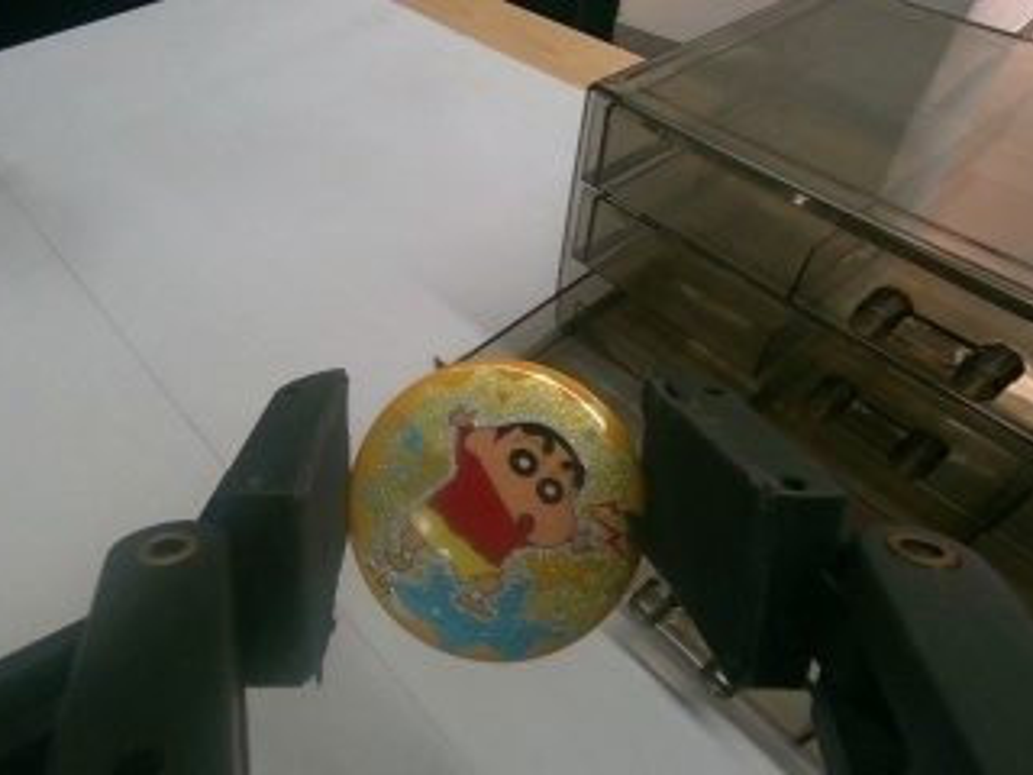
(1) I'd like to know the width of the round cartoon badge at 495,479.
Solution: 1.4 inches
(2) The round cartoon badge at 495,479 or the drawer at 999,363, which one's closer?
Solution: the round cartoon badge
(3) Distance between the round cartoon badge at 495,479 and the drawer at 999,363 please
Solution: 5.4 inches
